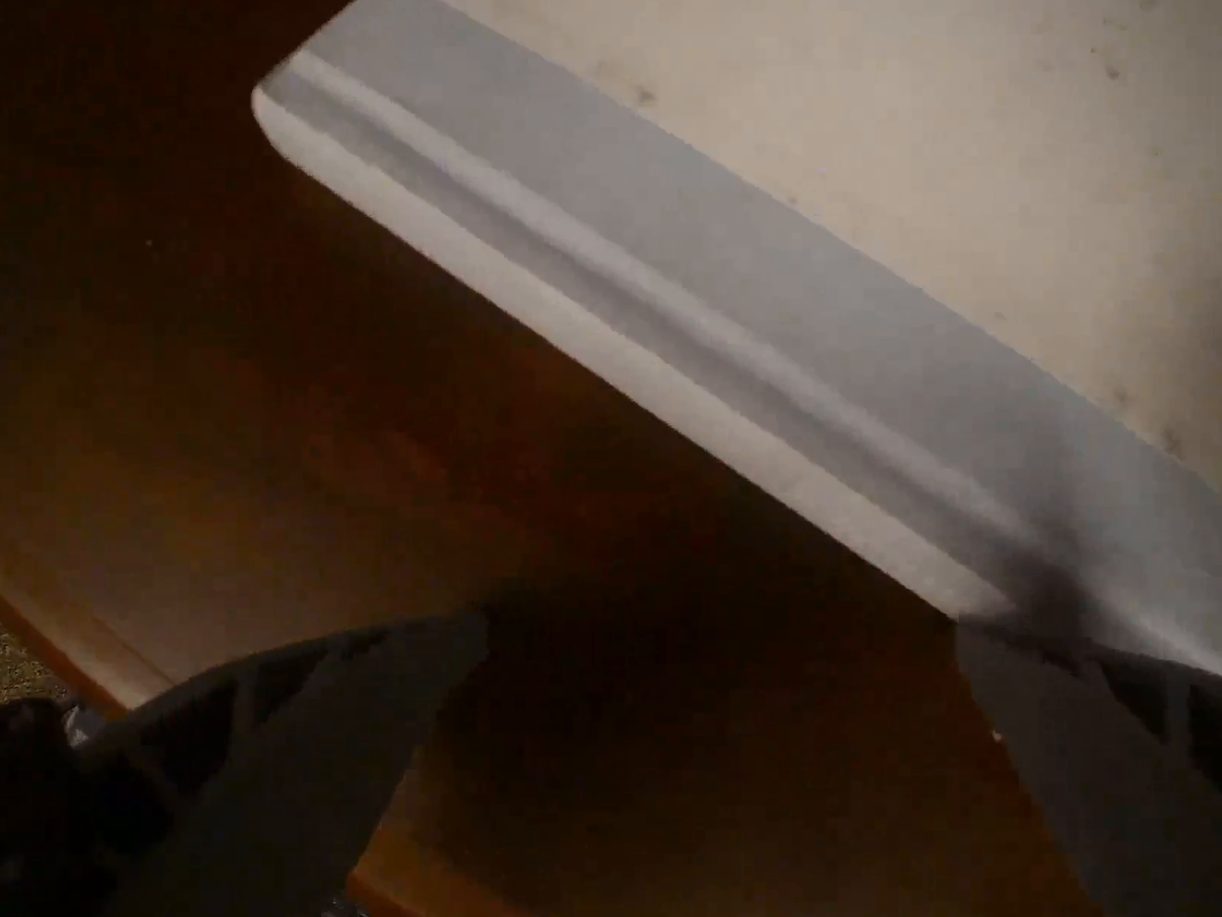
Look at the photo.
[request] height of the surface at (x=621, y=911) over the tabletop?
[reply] 0.000 meters.
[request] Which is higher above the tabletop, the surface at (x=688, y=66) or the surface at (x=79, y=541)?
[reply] The surface at (x=688, y=66).
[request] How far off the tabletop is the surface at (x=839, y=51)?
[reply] 0.020 meters.
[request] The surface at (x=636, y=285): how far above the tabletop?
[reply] 0.022 meters.
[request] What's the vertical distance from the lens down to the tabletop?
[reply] 0.126 meters.
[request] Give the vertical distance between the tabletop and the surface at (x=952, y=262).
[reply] 0.022 meters.
